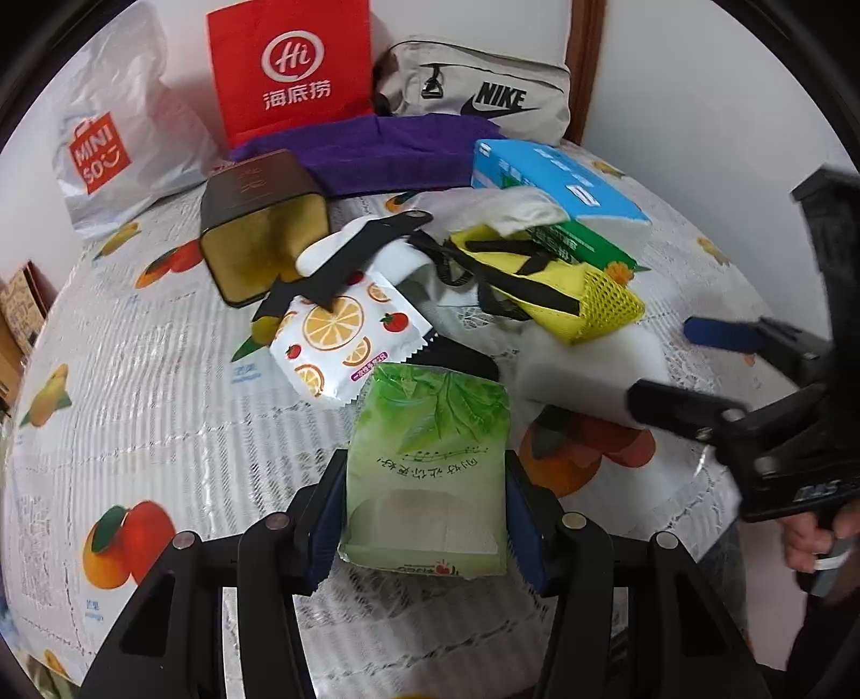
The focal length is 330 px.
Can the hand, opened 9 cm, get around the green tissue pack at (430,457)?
Yes
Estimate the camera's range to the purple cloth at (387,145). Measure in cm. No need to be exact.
36 cm
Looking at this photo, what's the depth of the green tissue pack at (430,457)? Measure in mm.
103 mm
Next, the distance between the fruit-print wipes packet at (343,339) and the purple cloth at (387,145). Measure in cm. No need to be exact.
36 cm
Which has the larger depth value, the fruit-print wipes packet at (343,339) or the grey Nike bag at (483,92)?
The grey Nike bag
